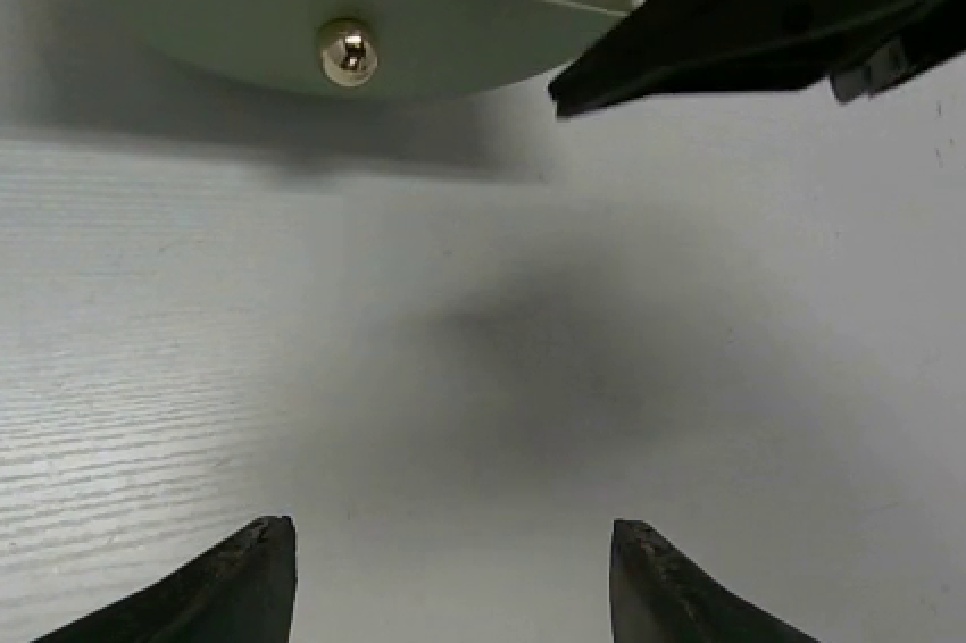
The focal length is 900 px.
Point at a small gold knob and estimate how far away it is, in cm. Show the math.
Location: (348, 53)
Edge pixels: (348, 21), (348, 87)
Size in pixels = 87 − 21 = 66 px
Physical size ≈ 2.1 cm
Distance from the camera = focal length × physical size ÷ size in pixels = 900 × 2.1 ÷ 66 = 28.6 cm
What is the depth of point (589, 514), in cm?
37.7
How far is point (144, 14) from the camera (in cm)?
28.2
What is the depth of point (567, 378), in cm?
39.1
